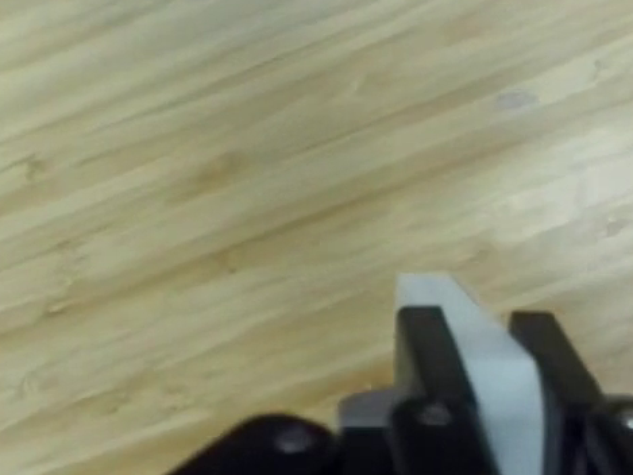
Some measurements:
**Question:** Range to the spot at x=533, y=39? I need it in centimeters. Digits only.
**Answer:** 28.2

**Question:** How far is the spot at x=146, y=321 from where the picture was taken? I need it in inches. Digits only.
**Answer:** 11.7

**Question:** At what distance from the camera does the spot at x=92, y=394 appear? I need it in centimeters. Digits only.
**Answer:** 30.1

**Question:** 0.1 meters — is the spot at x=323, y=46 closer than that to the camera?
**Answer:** no

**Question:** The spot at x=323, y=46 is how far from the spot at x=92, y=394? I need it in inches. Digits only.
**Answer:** 5.0

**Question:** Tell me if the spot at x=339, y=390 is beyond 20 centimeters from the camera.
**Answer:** yes

